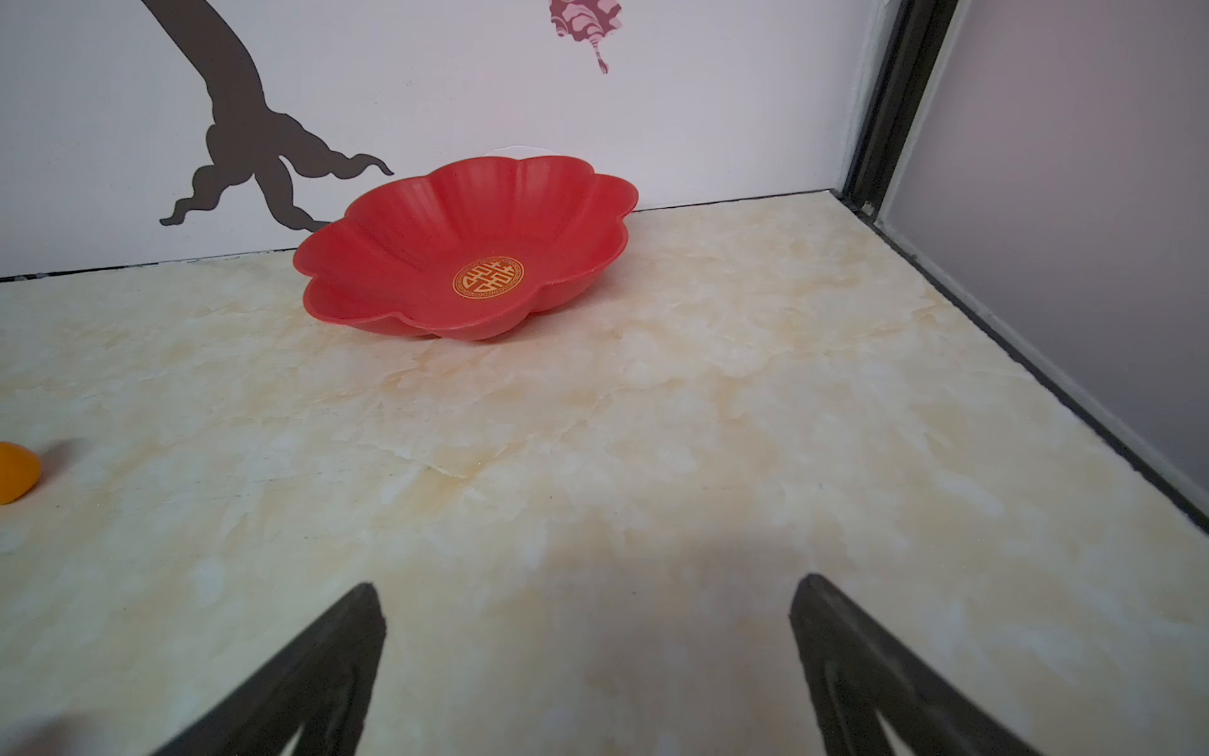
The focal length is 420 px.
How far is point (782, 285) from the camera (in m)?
0.31
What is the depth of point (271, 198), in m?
0.44
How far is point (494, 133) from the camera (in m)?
0.42
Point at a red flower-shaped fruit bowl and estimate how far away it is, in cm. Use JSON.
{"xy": [472, 245], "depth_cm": 39.6}
